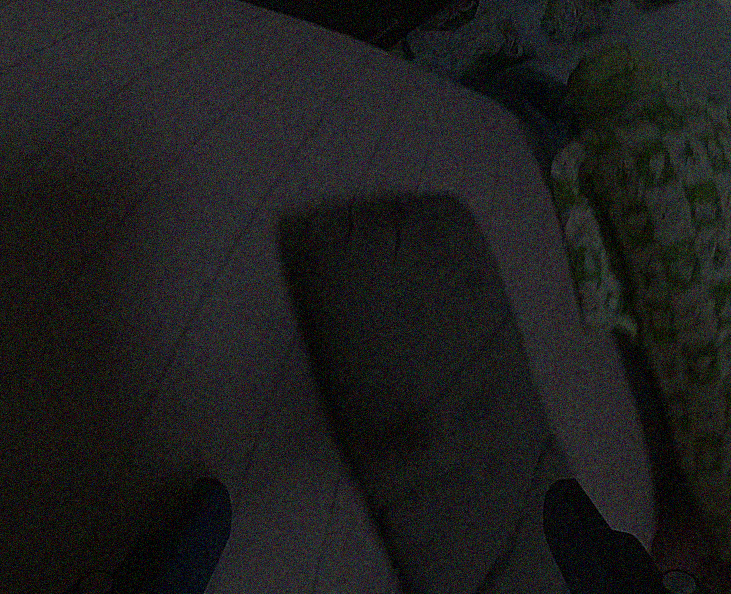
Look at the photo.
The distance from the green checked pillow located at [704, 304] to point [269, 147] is 15.9 inches.
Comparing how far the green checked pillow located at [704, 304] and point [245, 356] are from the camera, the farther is the green checked pillow located at [704, 304].
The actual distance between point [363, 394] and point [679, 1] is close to 30.3 inches.
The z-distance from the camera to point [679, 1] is 20.0 inches.
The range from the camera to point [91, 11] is 4.5 inches.
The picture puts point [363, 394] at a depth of 5.5 inches.
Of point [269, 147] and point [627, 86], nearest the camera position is point [269, 147].
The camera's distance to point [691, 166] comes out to 14.3 inches.
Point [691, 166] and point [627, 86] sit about 4.4 inches from each other.
